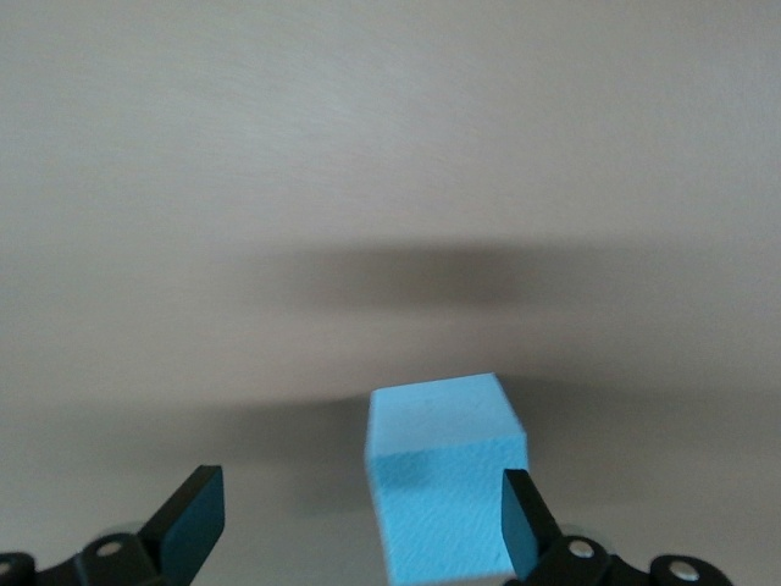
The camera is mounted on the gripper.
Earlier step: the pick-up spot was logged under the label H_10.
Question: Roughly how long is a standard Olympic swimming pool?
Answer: About 50 metres

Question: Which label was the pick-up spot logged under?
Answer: The pick-up spot was logged under the label H_10.

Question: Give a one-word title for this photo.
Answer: Gripper

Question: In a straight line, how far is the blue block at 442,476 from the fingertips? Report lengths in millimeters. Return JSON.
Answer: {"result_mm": 29}

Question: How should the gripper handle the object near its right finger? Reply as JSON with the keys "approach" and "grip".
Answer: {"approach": "shift right so the object sits between the two fingers", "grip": "close gently on opposite sides"}

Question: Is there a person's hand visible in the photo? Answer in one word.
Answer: No

